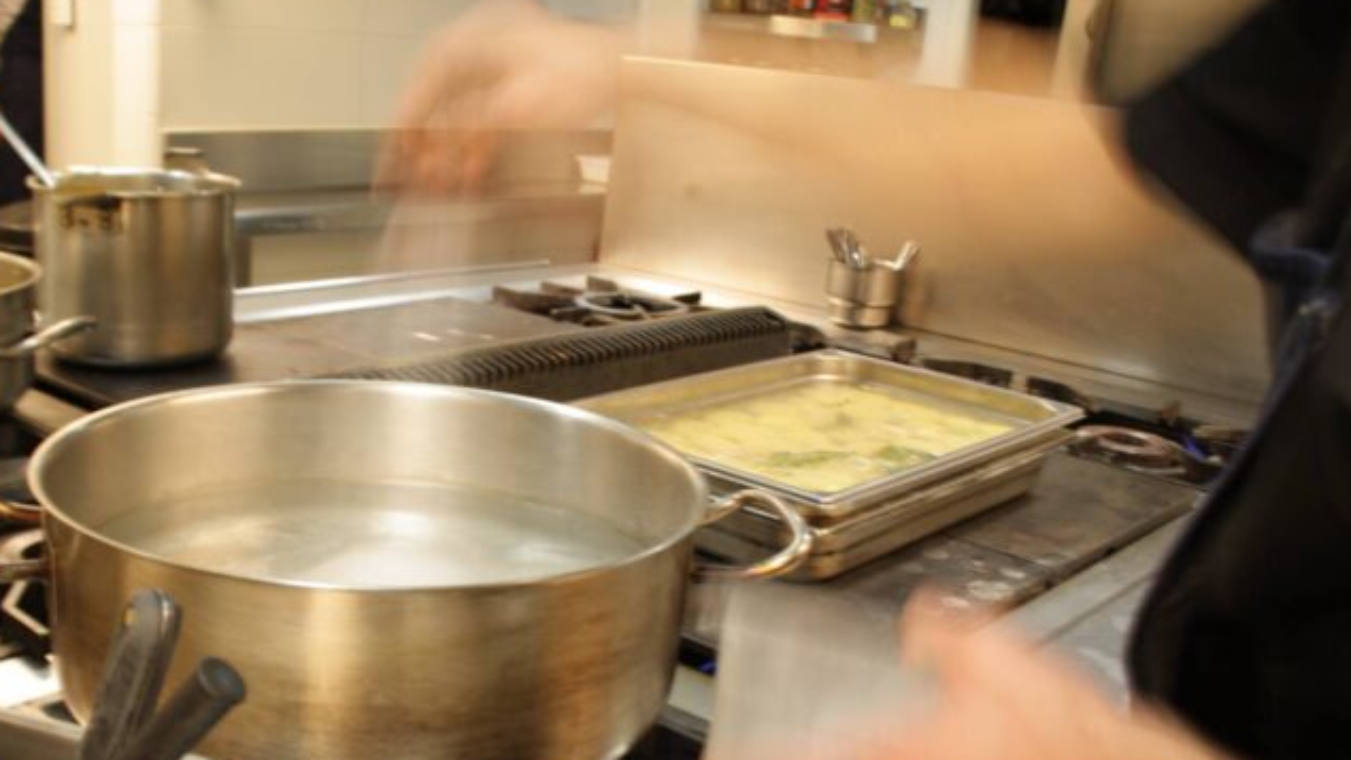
Operator: So how far is the smaller stainless steel pot at <139, 262> from the stainless steel saucepan at <379, 580>? Use a full sentence.
Robot: The distance separating the smaller stainless steel pot at <139, 262> and the stainless steel saucepan at <379, 580> is roughly 68 centimeters.
Operator: What does the smaller stainless steel pot at <139, 262> measure across? Use a full sentence.
Robot: In reality, the smaller stainless steel pot at <139, 262> is 22 centimeters wide.
